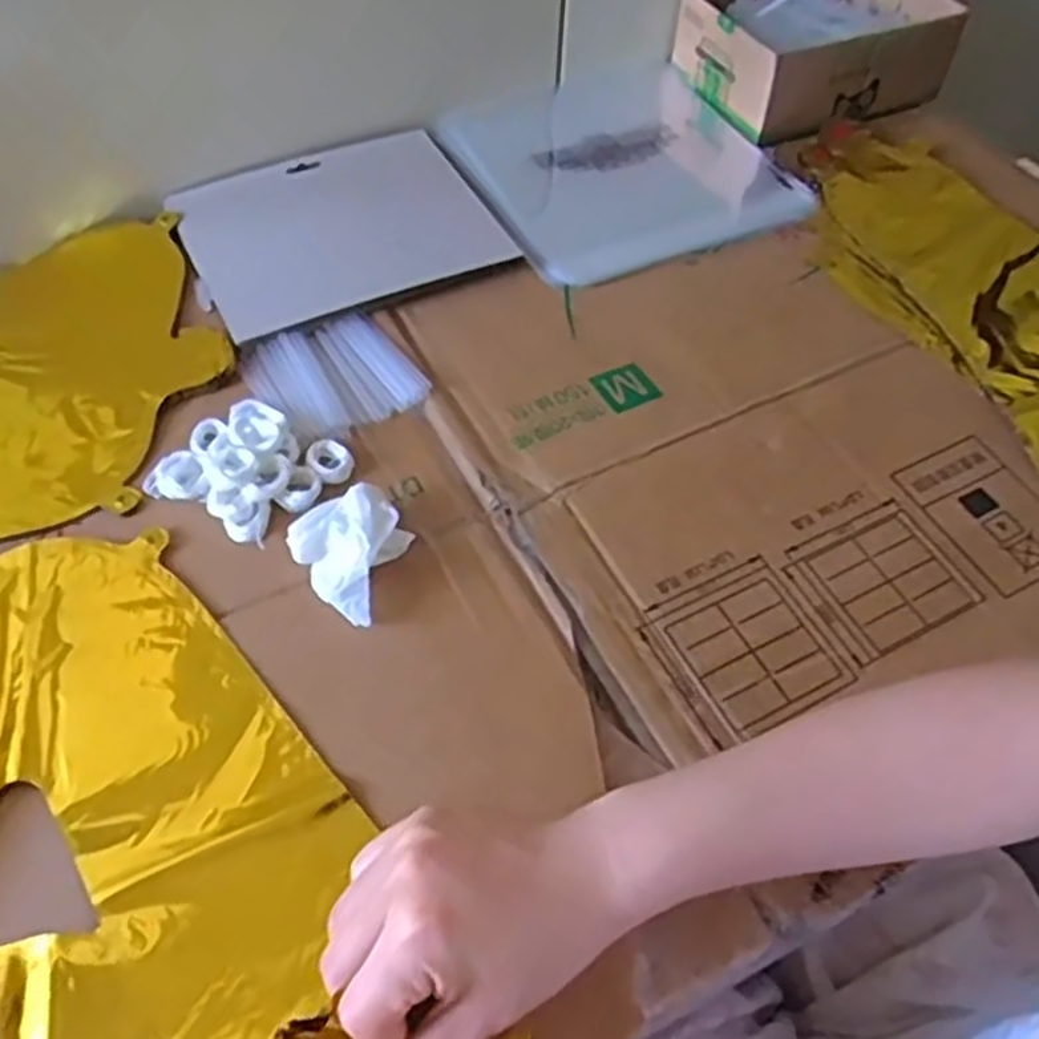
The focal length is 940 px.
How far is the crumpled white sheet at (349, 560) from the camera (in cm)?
46.5
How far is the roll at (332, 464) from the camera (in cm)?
51.2
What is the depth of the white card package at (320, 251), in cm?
62.6
